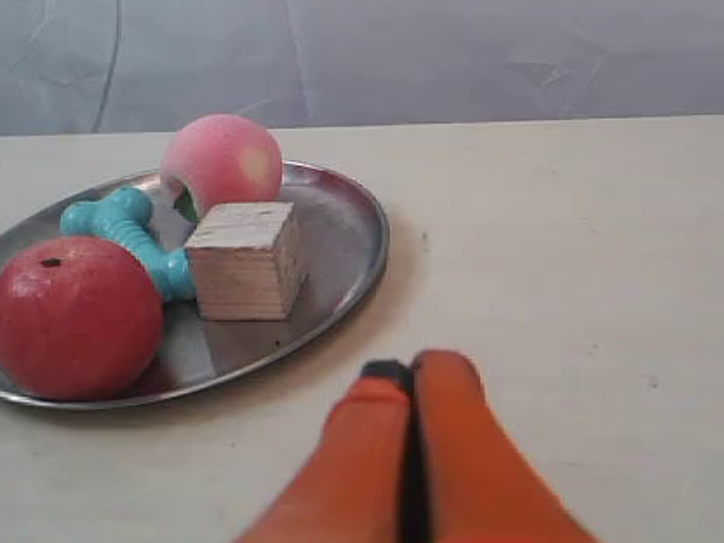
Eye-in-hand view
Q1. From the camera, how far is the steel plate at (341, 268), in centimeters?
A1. 53.1 cm

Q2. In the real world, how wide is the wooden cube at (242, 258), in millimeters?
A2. 65 mm

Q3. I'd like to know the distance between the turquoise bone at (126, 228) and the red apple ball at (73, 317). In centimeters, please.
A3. 14.7 cm

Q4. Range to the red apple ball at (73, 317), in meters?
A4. 0.413 m

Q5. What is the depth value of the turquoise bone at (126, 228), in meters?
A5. 0.553 m

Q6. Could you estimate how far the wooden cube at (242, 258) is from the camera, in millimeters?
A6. 473 mm

